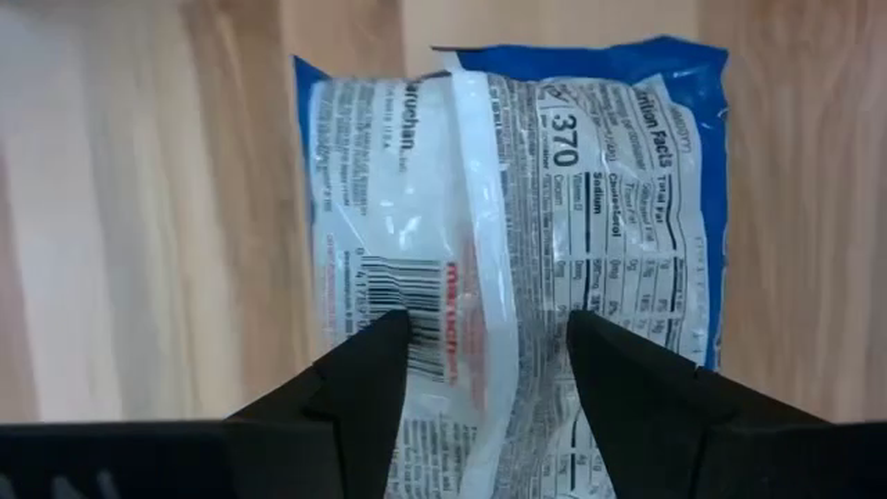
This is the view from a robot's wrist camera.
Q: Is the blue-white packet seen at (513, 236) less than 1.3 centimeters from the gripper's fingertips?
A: nope
